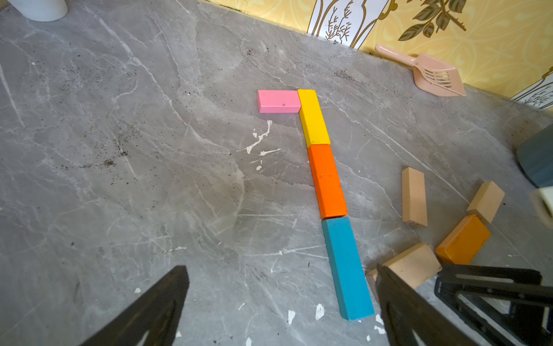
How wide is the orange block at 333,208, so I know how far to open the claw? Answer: roughly 3.2 cm
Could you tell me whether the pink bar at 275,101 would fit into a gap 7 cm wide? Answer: yes
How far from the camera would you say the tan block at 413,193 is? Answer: roughly 26.1 cm
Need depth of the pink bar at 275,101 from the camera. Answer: roughly 27.2 cm
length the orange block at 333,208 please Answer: roughly 9.0 cm
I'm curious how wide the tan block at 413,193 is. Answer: roughly 3.0 cm
